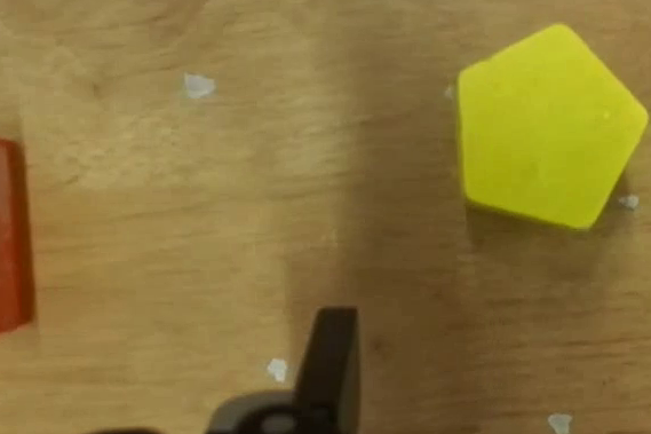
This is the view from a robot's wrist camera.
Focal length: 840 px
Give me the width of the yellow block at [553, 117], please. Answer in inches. 1.6 in
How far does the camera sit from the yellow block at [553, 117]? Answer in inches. 7.0 in
